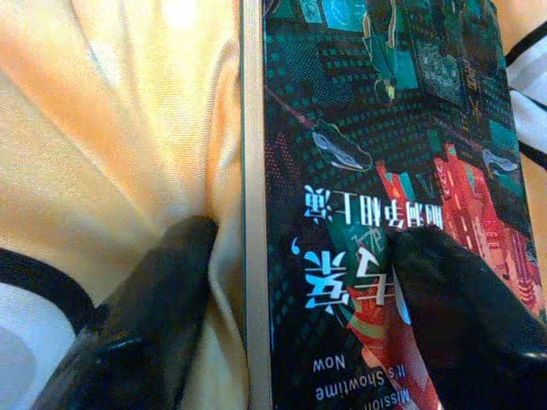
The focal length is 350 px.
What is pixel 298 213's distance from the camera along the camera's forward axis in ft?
0.289

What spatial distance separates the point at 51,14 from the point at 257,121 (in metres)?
0.054

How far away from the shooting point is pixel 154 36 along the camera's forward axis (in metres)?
0.092

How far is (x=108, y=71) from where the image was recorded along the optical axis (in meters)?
0.085

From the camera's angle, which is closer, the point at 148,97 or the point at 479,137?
the point at 148,97

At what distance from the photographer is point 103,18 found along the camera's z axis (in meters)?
0.085

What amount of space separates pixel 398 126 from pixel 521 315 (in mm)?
75

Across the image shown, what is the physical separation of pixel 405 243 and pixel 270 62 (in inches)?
2.44

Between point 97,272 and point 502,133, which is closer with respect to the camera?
point 97,272

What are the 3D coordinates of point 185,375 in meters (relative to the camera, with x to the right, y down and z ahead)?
(-0.020, 0.038, 0.077)

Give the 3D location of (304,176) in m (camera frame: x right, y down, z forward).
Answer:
(0.007, -0.007, 0.091)

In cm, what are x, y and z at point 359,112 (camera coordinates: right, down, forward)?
(2.6, -2.9, 10.9)

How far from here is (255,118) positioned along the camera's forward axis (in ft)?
0.285

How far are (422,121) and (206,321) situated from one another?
101mm

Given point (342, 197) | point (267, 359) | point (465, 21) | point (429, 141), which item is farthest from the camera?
point (465, 21)

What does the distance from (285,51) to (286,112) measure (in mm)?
19

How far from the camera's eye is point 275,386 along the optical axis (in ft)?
0.250

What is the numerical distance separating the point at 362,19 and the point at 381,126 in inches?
1.49

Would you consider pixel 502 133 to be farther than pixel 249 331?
Yes

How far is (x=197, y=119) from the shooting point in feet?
0.305

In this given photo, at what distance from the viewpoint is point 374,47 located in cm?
11.7

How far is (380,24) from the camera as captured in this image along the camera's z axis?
120mm

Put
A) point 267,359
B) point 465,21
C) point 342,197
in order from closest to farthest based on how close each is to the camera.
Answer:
1. point 267,359
2. point 342,197
3. point 465,21
